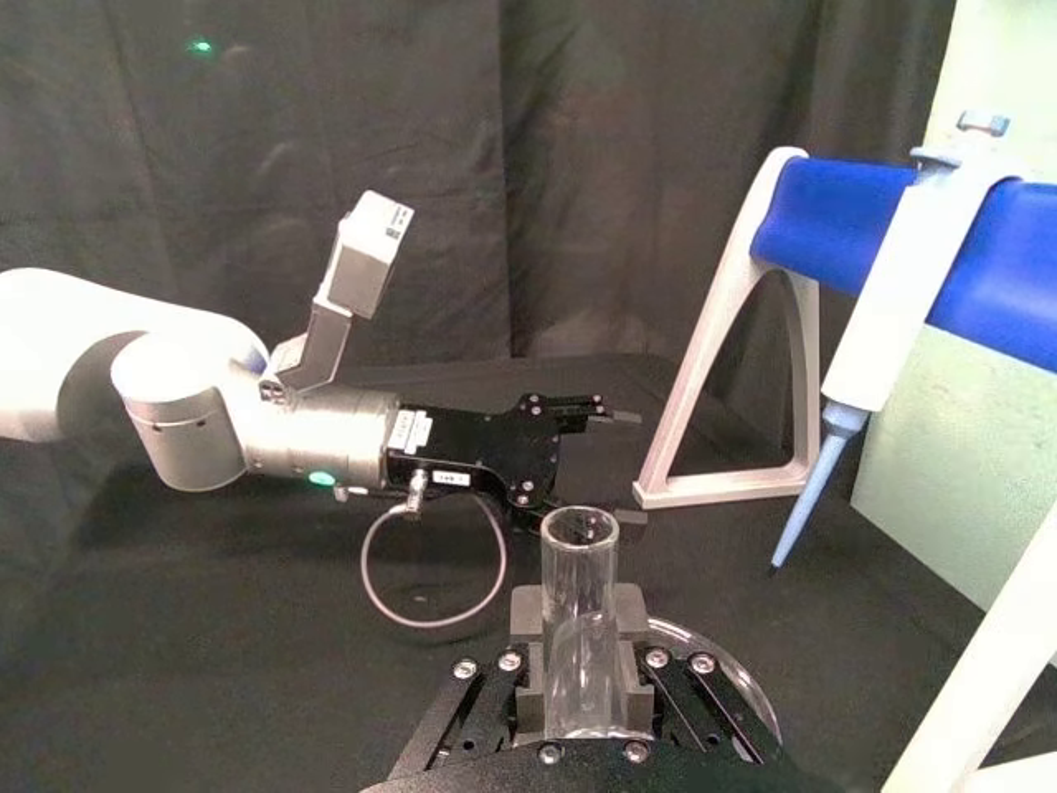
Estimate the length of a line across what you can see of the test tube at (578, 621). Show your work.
Real size: about 1.5 cm
Edge pixels: (543, 622), (614, 621)
Size in pixels = sqrt((614 - 543)^2 + (622 - 621)^2) = 71 px
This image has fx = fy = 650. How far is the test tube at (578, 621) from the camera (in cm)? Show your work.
Depth = focal length * real size / size in pixels = 650 * 1.5 / 71 = 13.7 cm
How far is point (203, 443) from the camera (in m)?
0.361
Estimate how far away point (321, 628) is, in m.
0.396
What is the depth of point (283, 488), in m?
0.534
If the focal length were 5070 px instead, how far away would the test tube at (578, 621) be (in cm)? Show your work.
Depth = focal length * real size / size in pixels = 5070 * 1.5 / 71 = 107.1 cm
